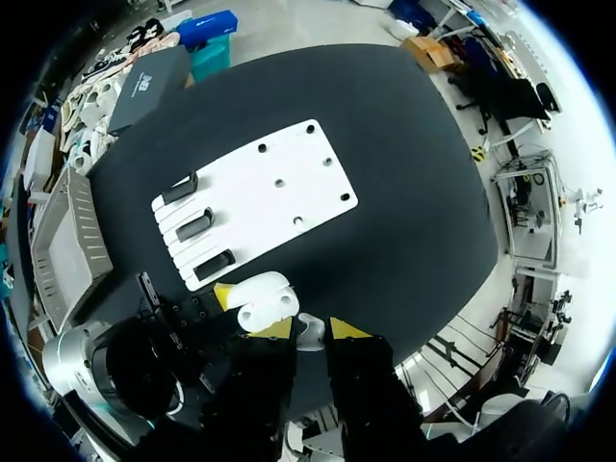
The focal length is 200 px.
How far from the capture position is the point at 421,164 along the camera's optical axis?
337 millimetres

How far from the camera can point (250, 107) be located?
27.2 cm

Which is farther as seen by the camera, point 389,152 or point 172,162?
point 389,152

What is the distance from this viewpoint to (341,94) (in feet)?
0.977

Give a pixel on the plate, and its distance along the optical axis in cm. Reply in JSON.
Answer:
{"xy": [290, 177], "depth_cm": 28.6}

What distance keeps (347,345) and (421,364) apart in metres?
1.835

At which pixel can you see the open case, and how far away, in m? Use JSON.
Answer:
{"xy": [262, 297], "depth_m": 0.144}

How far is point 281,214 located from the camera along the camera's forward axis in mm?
288

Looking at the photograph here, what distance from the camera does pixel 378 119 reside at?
12.38 inches

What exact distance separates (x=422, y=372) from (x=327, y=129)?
1.992m

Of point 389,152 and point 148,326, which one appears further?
point 389,152

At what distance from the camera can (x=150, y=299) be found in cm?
12.7

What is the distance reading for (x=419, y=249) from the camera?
1.142 ft

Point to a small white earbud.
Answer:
(308, 330)

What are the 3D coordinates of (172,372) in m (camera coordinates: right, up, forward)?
(-0.124, -0.116, 0.120)

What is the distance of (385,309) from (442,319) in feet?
0.597

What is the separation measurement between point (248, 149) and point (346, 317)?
0.313 metres

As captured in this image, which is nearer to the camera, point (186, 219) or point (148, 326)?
point (148, 326)

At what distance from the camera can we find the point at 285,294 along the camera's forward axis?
14.7 cm

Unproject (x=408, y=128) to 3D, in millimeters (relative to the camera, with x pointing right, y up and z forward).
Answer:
(193, 227, 328)
